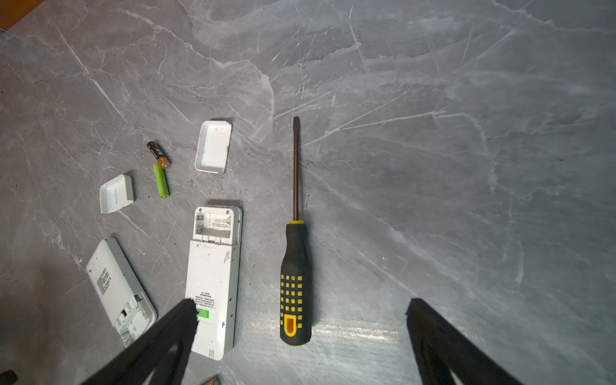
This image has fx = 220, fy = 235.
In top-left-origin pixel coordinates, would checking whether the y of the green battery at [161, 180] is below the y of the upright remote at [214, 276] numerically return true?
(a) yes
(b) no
a
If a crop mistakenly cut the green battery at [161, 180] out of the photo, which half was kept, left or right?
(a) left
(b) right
b
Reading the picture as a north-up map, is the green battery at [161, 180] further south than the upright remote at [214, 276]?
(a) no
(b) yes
a
